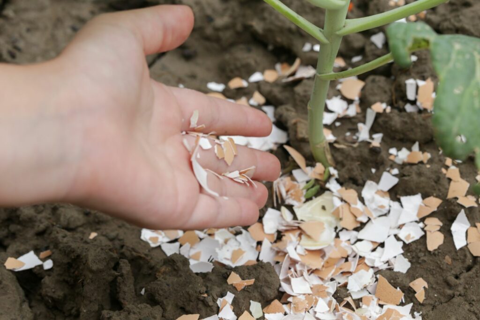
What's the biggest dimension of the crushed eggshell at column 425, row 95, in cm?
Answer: 2.1 cm
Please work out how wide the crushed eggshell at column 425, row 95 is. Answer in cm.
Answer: 1.0 cm
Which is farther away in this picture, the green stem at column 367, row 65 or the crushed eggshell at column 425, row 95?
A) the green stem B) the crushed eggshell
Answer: B) the crushed eggshell
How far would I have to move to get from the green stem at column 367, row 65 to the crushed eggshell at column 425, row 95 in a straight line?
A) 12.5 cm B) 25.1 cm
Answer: A) 12.5 cm
